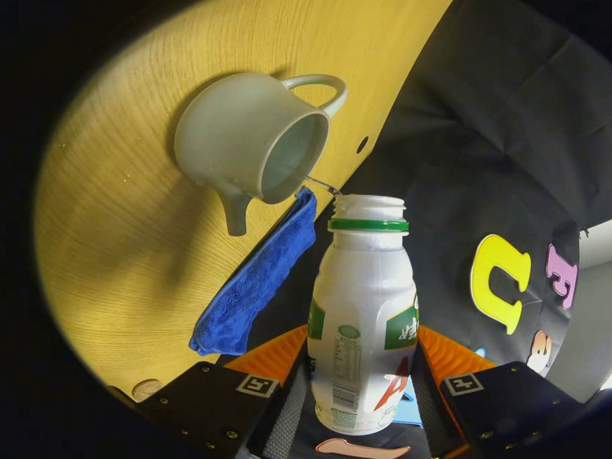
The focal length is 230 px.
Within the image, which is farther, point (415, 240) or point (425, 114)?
point (425, 114)

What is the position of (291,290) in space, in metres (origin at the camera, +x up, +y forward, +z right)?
(-0.149, 0.459, -0.036)

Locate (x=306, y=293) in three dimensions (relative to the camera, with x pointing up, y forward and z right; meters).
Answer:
(-0.156, 0.453, -0.003)

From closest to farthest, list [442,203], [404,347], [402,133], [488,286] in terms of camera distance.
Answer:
[404,347] → [488,286] → [442,203] → [402,133]

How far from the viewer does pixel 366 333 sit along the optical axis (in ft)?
0.261

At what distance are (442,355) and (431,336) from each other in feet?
0.069

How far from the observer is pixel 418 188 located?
21.73 inches

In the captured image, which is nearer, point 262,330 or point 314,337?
point 314,337

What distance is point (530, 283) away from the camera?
0.408 meters

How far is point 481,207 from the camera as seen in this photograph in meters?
0.516

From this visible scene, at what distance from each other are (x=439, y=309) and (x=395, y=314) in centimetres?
45.1

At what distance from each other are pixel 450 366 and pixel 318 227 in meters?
0.479

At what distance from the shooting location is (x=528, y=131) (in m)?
0.437

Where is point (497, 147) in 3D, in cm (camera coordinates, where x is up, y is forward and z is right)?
(36.5, 51.6, 68.5)

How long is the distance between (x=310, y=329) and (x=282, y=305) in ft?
1.216

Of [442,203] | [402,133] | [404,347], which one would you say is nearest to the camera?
[404,347]

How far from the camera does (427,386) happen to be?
6.1 cm

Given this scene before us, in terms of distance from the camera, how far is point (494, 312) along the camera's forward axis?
0.379 m

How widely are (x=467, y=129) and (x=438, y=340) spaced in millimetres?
826

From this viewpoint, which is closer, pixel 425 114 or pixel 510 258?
pixel 510 258

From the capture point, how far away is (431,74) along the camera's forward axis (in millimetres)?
529

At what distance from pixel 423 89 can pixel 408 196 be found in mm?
511

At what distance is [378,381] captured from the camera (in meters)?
0.078
